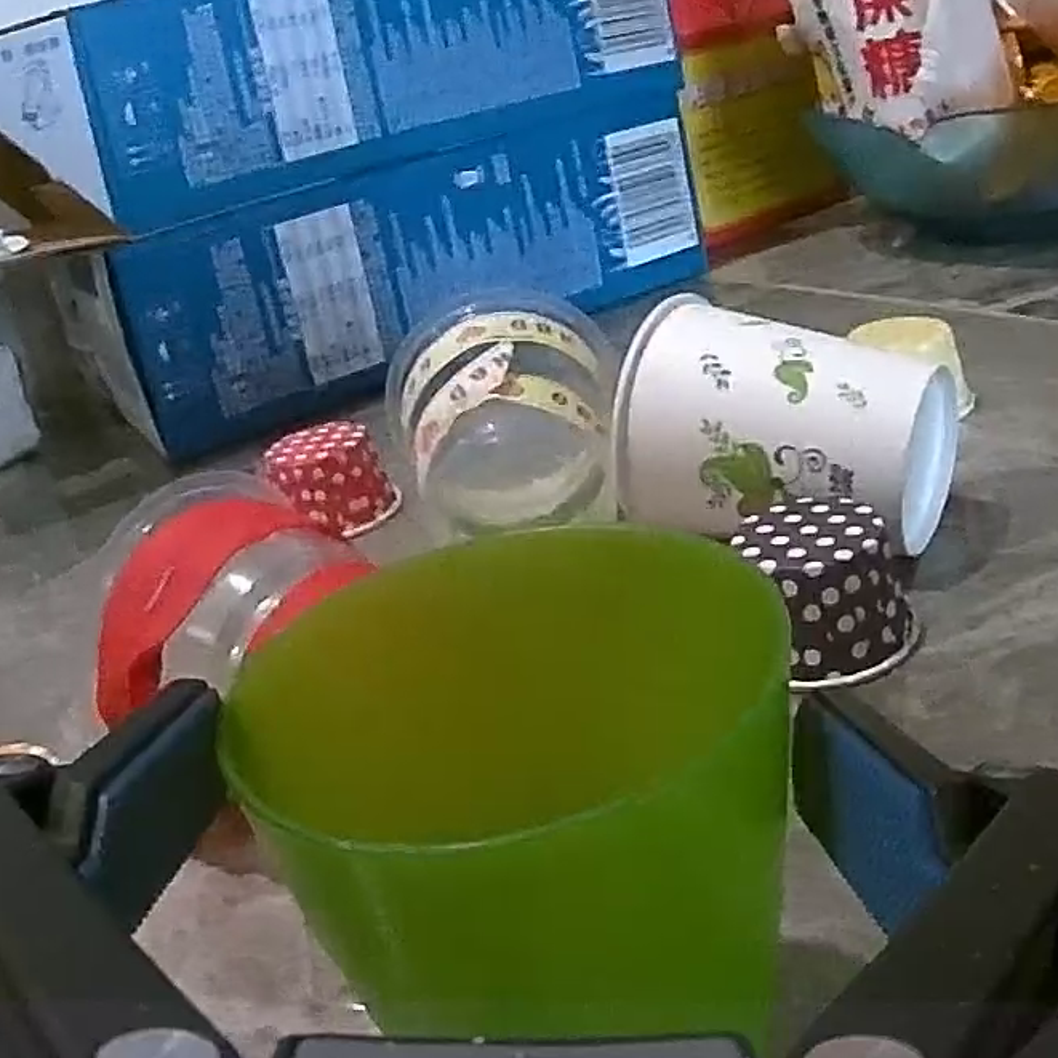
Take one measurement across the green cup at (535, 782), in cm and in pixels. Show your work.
True size ≈ 6.7 cm
Edge pixels: (224, 776), (790, 787)
Apparent size = √((790 − 224)² + (787 − 776)²) = 566 px
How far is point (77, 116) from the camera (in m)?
0.457
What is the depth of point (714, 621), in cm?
16.0
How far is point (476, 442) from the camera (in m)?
0.336
